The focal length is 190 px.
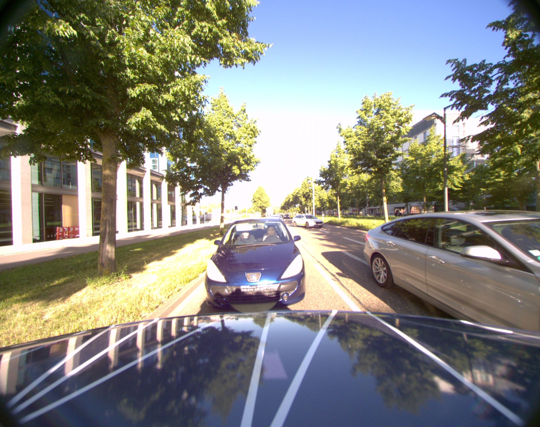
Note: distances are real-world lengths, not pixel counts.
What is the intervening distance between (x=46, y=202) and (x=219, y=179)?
12611 mm

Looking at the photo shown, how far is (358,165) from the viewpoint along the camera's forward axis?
15.4 meters

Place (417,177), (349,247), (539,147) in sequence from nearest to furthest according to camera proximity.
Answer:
1. (349,247)
2. (539,147)
3. (417,177)

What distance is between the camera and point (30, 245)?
11.3 meters

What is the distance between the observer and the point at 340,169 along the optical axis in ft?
73.4

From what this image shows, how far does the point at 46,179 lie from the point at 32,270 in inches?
498

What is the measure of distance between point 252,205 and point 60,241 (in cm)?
4129

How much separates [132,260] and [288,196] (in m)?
68.2

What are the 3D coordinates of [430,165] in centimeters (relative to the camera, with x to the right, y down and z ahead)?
(2102, -660, 2501)

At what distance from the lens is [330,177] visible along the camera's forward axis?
2402cm

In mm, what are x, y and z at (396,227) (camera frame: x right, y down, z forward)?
(2440, 228, 3674)

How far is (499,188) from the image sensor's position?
76.8 feet

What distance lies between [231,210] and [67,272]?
171ft

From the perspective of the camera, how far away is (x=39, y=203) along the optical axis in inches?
581

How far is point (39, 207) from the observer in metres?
14.7

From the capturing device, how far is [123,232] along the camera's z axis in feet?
60.6

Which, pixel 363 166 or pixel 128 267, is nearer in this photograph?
pixel 128 267

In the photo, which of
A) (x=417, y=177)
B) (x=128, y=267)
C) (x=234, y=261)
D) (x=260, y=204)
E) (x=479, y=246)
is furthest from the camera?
(x=260, y=204)

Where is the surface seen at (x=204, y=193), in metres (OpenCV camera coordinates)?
(-5.56, -1.83, 15.72)

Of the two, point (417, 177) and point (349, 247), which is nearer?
point (349, 247)

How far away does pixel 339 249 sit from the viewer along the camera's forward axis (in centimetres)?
854

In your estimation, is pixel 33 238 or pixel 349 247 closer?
pixel 349 247

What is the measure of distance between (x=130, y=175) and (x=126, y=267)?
21.0 m
